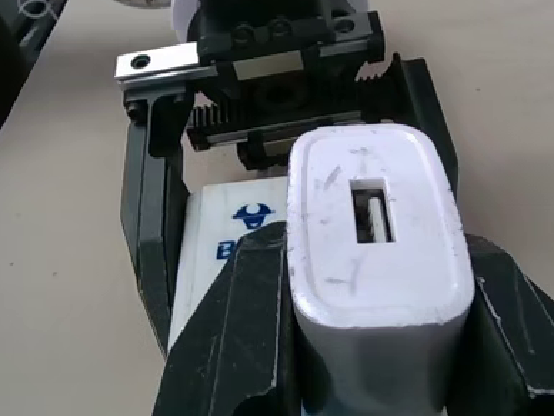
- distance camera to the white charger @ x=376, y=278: 2.8 in.
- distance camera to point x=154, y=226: 5.6 in.
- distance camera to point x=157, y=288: 5.4 in.
